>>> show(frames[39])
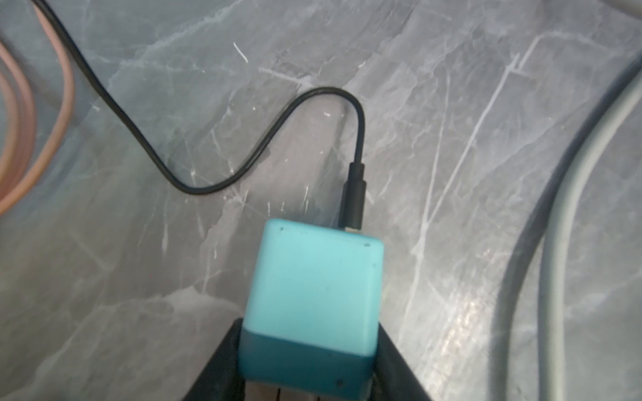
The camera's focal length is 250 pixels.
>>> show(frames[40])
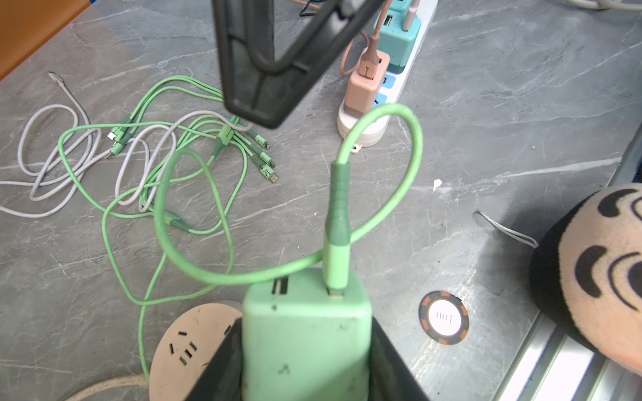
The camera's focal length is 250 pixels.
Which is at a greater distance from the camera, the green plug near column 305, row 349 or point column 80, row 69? Point column 80, row 69
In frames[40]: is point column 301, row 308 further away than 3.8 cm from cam Yes
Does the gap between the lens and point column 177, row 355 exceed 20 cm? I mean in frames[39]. No
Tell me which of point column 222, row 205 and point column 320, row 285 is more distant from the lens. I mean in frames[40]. Point column 222, row 205
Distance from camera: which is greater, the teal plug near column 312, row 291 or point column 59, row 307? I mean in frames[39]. Point column 59, row 307
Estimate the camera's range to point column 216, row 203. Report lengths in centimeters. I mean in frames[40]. 27.5 cm
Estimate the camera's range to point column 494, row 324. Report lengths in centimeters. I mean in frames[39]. 10.5 cm
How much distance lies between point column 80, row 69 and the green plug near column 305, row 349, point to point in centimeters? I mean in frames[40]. 49.3 cm
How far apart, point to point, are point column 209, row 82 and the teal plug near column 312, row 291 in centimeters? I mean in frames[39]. 9.8 cm
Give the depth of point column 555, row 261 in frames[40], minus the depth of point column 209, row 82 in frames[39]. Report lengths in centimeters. 8.0 cm
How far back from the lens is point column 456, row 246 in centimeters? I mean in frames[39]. 10.8 cm
